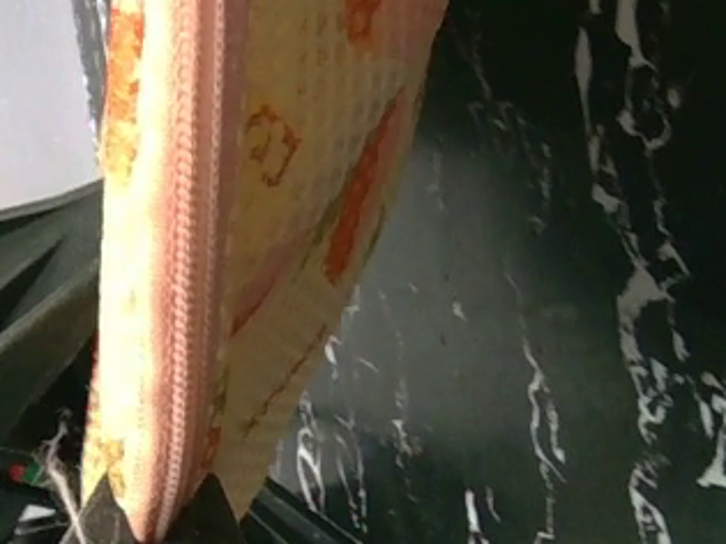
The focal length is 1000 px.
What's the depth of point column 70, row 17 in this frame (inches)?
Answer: approximately 28.8 in
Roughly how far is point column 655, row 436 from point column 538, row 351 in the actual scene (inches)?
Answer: approximately 1.7 in
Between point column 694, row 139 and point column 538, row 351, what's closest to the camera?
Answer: point column 694, row 139
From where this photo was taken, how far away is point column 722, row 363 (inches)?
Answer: approximately 7.6 in
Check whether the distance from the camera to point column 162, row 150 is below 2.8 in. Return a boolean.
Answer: false
